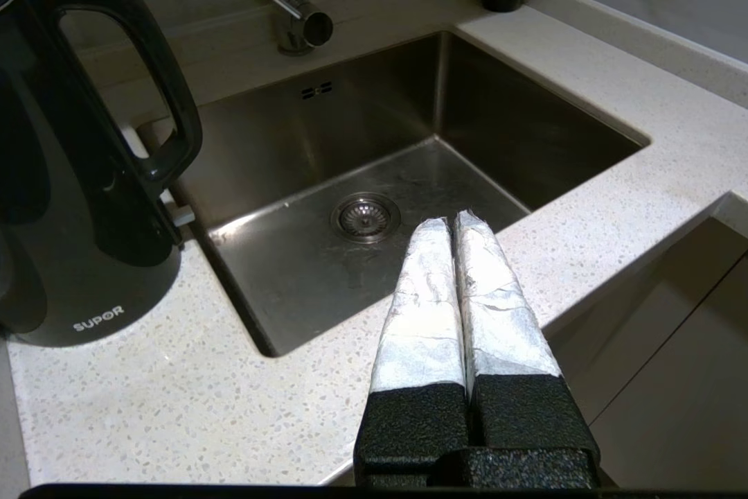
| the drain at pixel (364, 220) depth (millimetres) | 743 |
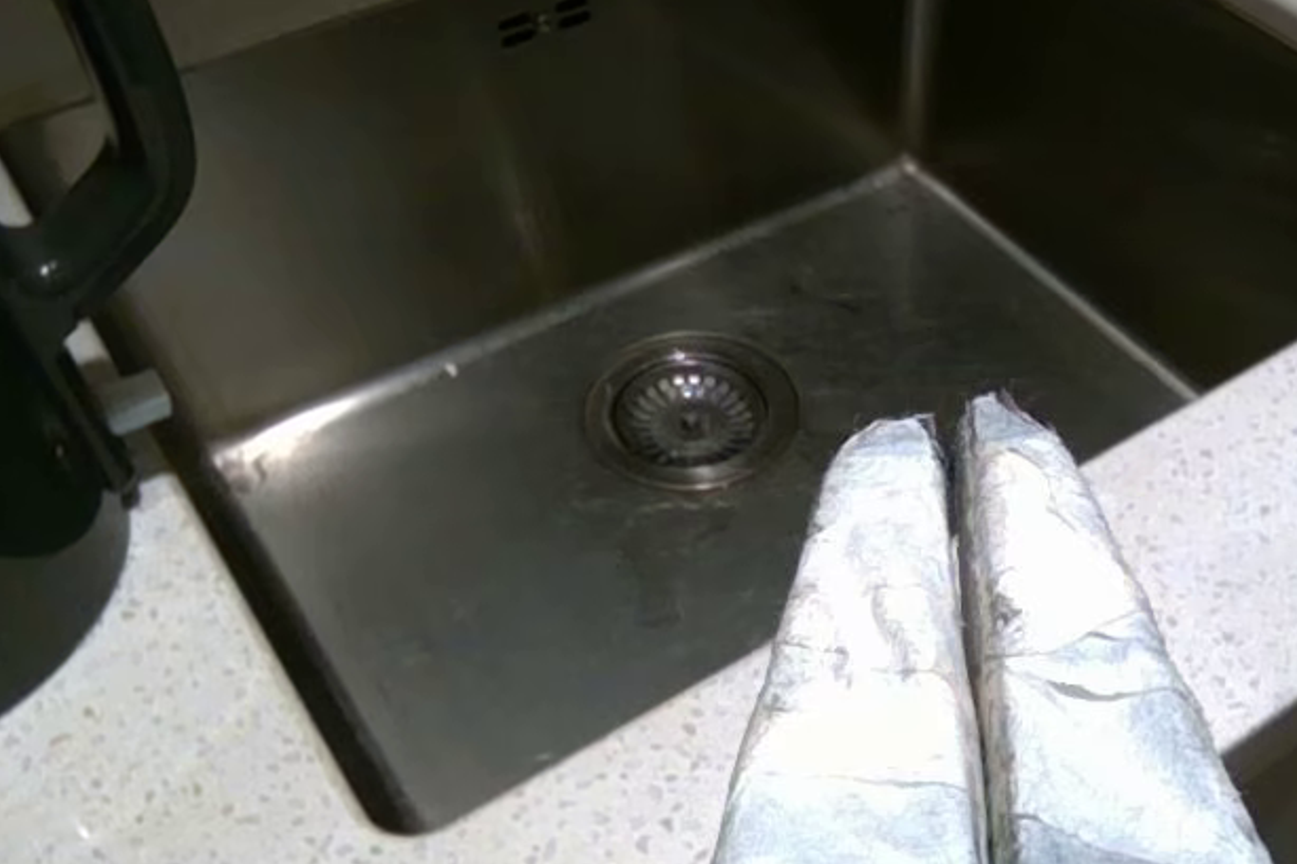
| the drain at pixel (693, 410) depth (millimetres) | 747 |
